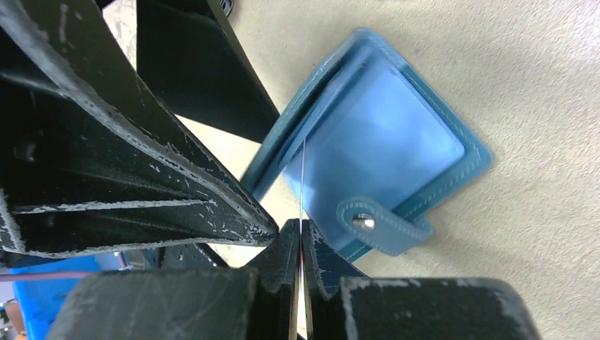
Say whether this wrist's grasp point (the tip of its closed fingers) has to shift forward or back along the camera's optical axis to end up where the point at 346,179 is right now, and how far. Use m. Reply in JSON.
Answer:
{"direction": "forward", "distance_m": 0.022}

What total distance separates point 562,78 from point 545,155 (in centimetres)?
2.8

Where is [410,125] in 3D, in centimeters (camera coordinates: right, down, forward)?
(5.0, -2.3, 14.5)

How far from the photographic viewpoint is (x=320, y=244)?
10.5 centimetres

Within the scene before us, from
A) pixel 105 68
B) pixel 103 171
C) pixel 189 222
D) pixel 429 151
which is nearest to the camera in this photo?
pixel 105 68

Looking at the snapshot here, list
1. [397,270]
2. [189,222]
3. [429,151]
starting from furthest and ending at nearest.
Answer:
[397,270] → [429,151] → [189,222]

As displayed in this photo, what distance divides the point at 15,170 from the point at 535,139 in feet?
0.547

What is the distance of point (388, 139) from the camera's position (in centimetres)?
15.2

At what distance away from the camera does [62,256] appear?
9.7 cm

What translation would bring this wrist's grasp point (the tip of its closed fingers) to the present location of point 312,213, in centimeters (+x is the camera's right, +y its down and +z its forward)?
(0.6, -0.2, 3.9)

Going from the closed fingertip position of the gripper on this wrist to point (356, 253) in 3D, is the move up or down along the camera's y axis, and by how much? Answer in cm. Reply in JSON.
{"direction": "down", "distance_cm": 1.9}

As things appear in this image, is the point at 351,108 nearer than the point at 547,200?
No

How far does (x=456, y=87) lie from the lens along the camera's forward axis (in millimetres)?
131

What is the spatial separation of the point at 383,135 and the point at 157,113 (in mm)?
107

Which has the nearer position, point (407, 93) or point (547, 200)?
point (547, 200)

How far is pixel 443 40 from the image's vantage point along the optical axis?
0.430 ft

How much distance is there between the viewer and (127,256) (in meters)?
0.451

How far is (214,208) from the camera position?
0.107 metres

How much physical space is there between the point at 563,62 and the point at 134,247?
6.48 inches

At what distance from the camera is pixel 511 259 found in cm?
12.8

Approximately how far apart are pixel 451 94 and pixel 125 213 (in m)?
0.138

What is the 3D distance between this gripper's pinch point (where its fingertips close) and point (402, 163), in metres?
0.059

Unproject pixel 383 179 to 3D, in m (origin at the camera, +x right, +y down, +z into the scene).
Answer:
(0.040, 0.003, 0.158)

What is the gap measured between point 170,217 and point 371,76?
109 mm

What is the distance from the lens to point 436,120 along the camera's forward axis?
137 millimetres

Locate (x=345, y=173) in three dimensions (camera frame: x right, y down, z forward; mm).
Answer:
(22, 0, 170)

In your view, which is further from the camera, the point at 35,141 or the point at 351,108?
the point at 351,108
